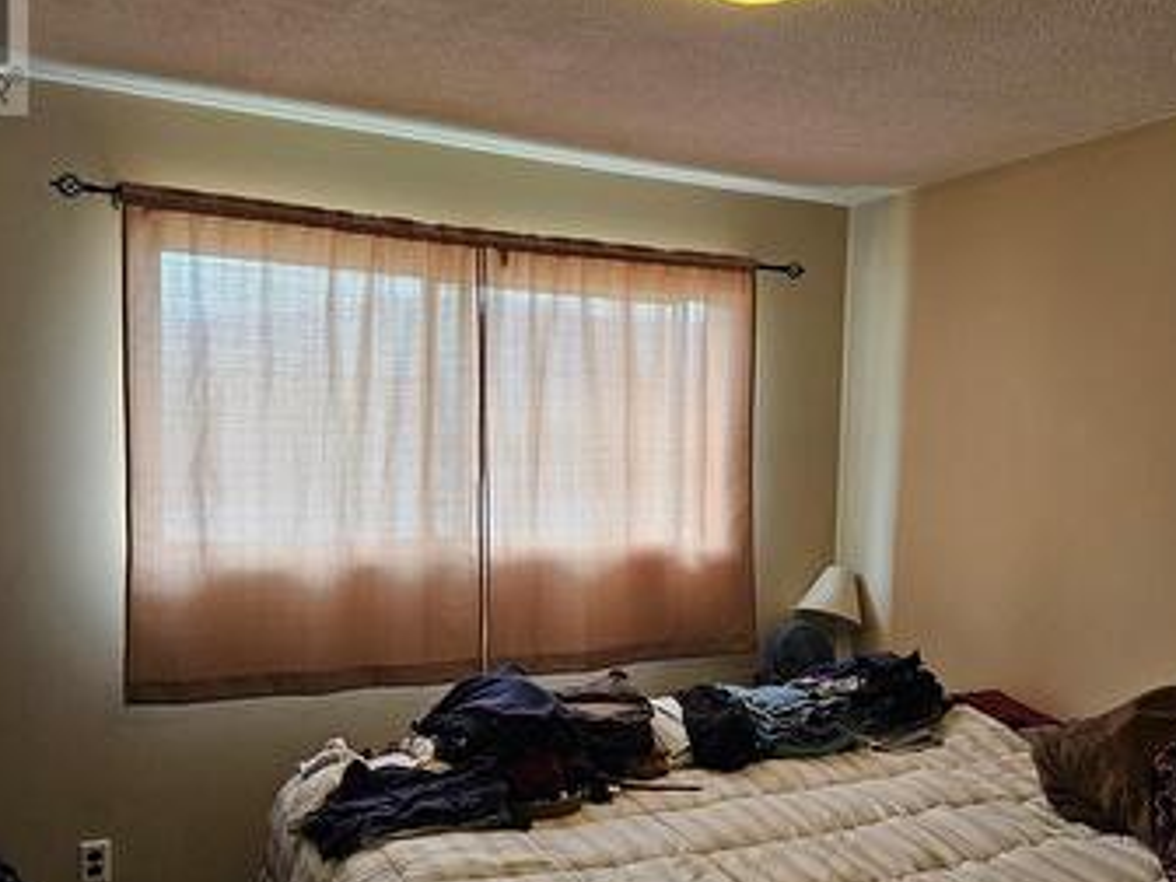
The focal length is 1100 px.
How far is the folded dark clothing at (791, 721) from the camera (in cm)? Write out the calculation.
Edge pixels: (725, 687), (856, 742)
Actual size ≈ 37.7 cm
Size in pixels = √((856 − 725)² + (742 − 687)²) = 142 px
Depth = focal length × actual size / size in pixels = 1100 × 37.7 / 142 = 292.0 cm
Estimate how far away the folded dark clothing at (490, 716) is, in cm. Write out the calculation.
Edge pixels: (412, 732), (563, 702)
Actual size ≈ 35.6 cm
Size in pixels = √((563 − 412)² + (732 − 702)²) = 154 px
Depth = focal length × actual size / size in pixels = 1100 × 35.6 / 154 = 254.3 cm
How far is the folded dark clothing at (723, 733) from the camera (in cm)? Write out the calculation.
Edge pixels: (708, 684), (732, 772)
Actual size ≈ 23.0 cm
Size in pixels = √((732 − 708)² + (772 − 684)²) = 91 px
Depth = focal length × actual size / size in pixels = 1100 × 23.0 / 91 = 278.0 cm
